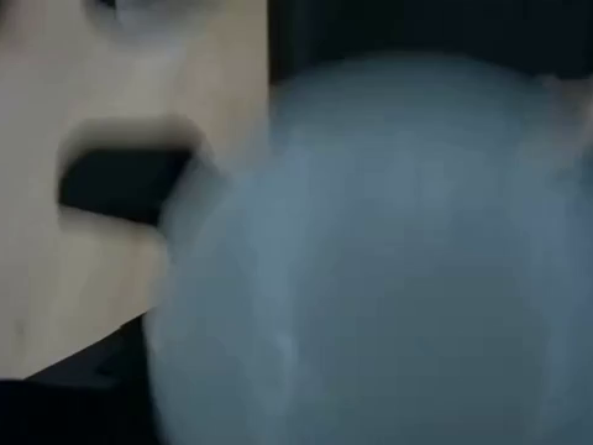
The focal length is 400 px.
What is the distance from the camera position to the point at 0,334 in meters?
0.21

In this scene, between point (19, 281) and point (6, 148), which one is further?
point (6, 148)

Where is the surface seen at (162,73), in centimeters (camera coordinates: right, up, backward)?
(-10.6, 11.8, -31.4)

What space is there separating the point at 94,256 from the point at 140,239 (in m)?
0.03

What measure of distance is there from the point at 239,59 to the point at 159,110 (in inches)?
2.93

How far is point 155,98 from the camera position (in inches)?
11.78

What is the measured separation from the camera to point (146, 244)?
0.766 ft

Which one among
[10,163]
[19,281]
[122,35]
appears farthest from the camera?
[122,35]

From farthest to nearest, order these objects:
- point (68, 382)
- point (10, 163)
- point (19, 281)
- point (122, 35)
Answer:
point (122, 35)
point (10, 163)
point (19, 281)
point (68, 382)

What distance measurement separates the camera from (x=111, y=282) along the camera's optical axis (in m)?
0.22

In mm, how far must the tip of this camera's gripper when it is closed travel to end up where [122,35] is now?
338

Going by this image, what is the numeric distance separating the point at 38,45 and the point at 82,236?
0.22 m

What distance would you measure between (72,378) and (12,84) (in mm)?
363

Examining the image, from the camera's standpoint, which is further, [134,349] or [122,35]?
[122,35]

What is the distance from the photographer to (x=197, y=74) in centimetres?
30.9

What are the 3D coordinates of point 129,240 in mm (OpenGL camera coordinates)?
(-100, -11, -236)

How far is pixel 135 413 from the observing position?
0.06 m

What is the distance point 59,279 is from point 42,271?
0.55 inches

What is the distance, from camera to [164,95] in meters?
0.30

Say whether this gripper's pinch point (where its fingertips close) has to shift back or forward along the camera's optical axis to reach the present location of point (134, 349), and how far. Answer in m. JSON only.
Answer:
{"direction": "back", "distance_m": 0.042}

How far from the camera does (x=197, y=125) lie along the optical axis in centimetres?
28.0

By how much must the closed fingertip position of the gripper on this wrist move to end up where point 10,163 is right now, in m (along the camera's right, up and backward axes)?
(-0.212, 0.062, -0.168)

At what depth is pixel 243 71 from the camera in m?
0.31

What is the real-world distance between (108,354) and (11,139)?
302 mm

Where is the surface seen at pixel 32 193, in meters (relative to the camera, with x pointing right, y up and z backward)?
(-0.177, 0.019, -0.262)

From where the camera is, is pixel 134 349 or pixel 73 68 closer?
pixel 134 349
